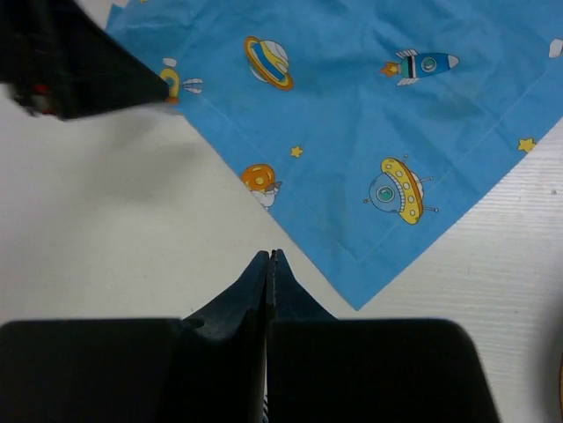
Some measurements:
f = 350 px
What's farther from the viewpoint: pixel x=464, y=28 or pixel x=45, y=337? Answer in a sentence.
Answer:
Pixel x=464, y=28 is the farther one.
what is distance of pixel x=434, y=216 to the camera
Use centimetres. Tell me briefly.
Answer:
Roughly 26.2 cm.
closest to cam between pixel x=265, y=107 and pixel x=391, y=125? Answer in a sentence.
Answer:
That would be pixel x=391, y=125.
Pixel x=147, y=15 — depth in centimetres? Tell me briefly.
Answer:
Approximately 33.5 cm.
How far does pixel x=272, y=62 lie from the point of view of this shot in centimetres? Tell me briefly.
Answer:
About 32.4 cm from the camera.
